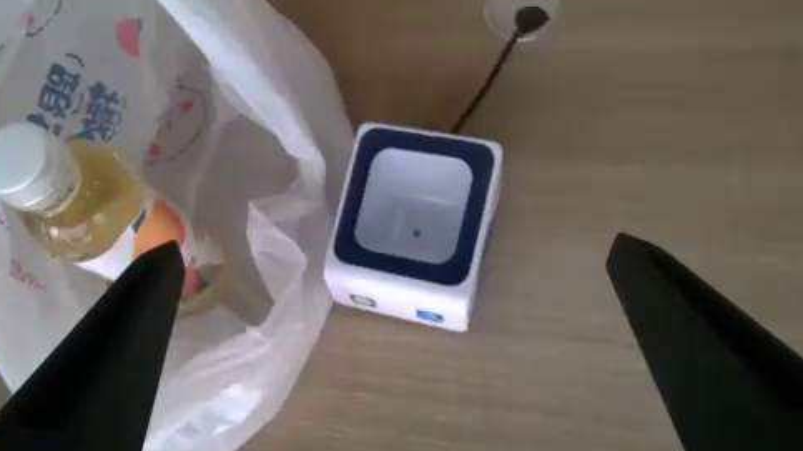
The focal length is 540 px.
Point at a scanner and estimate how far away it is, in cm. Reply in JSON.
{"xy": [414, 228], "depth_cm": 32.5}
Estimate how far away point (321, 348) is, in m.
0.376
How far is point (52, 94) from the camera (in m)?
0.336
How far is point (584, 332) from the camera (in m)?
0.344
